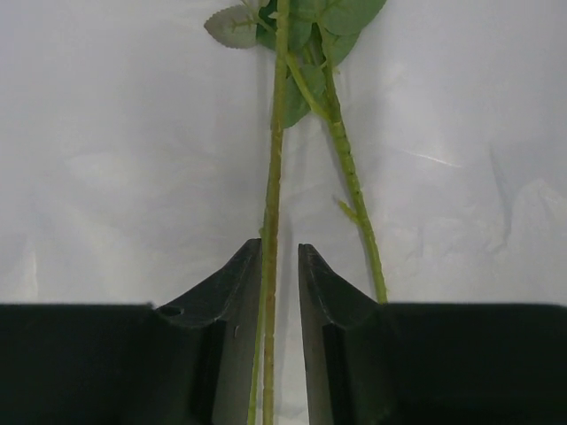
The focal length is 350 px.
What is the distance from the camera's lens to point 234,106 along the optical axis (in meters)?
0.168

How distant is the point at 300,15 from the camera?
0.135 m

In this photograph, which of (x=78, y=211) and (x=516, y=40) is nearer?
(x=516, y=40)

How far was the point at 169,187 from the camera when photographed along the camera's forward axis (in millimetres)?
174

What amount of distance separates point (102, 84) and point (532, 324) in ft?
0.631

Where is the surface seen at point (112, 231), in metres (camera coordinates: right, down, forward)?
(-0.089, 0.010, 0.178)

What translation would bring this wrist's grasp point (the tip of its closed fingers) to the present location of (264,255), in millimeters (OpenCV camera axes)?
(-7, 4, 25)

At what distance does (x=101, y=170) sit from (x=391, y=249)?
15.1 cm

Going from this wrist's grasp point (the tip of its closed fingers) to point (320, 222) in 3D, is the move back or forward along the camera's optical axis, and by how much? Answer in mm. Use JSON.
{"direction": "forward", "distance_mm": 22}

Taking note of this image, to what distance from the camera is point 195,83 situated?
167mm

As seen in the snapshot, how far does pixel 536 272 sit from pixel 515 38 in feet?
0.362

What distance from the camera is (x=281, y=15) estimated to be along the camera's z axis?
0.435 ft

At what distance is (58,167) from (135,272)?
0.218 ft

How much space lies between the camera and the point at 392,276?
6.79 inches

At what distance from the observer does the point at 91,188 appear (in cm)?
17.6

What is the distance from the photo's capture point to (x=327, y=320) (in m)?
0.069

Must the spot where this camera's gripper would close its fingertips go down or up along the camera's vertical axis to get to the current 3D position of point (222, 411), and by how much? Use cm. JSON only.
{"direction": "down", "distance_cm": 2.3}

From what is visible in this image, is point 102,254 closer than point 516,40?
No

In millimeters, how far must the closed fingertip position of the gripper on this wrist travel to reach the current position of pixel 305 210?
32

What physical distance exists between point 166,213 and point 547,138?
186mm

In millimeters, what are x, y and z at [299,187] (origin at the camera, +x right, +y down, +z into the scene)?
(7, -12, 170)

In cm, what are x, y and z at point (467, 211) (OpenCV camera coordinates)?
(8.8, 0.0, 16.6)

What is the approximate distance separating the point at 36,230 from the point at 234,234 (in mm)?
105

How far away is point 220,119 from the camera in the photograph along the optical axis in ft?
0.553
